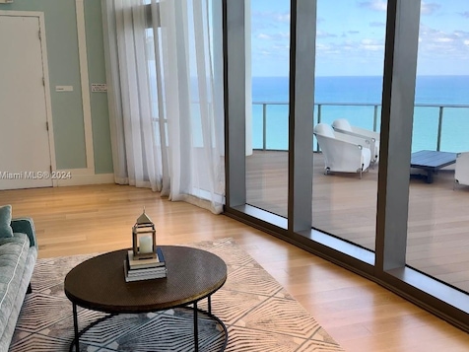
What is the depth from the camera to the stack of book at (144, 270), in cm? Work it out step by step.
Edge pixels: (124, 266), (166, 266)
Actual size parallel to the image plane ≈ 20.4 cm
Size in pixels = 166 - 124 = 42 px
Focal length ≈ 480 px
Depth = focal length × actual size / size in pixels = 480 × 20.4 / 42 = 233.1 cm
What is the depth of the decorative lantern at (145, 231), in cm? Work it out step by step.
Edge pixels: (143, 208), (143, 259)
Actual size parallel to the image plane ≈ 25.2 cm
Size in pixels = 259 - 208 = 51 px
Depth = focal length × actual size / size in pixels = 480 × 25.2 / 51 = 237.2 cm
